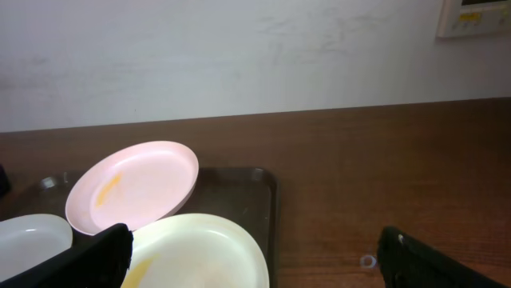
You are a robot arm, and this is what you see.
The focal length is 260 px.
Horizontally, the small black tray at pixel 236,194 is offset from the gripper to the left.
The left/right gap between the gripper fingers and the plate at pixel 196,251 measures 64 mm left.
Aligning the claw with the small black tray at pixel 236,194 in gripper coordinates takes 25 mm left and 150 mm down.
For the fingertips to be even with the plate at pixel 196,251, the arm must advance 137 mm.
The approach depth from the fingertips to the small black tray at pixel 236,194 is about 235 mm.
